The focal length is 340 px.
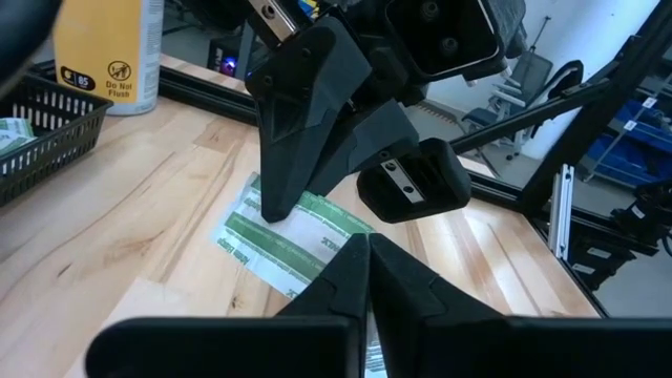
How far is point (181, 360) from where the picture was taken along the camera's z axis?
36 millimetres

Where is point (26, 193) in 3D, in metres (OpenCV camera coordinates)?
(-0.258, 0.001, 0.279)

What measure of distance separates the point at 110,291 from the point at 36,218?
95 millimetres

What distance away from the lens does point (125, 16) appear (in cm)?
37.0

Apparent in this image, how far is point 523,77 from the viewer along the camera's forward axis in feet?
11.68

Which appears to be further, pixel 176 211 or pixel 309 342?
pixel 176 211

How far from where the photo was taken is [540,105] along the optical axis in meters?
0.51

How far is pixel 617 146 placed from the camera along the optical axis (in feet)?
11.79

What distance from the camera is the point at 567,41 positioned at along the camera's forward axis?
3418 mm

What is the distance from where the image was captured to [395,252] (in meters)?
0.09

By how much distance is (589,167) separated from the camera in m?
3.68

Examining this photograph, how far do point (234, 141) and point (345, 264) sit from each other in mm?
423

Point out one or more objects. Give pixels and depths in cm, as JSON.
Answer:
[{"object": "green-striped packet", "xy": [292, 233], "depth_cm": 11.7}]

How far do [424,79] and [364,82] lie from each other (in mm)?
29

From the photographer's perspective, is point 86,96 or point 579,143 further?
point 579,143

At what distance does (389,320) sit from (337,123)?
0.10 m

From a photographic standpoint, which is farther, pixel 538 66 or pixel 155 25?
pixel 538 66

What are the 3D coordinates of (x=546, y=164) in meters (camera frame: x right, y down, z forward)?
(0.343, -0.045, 0.555)
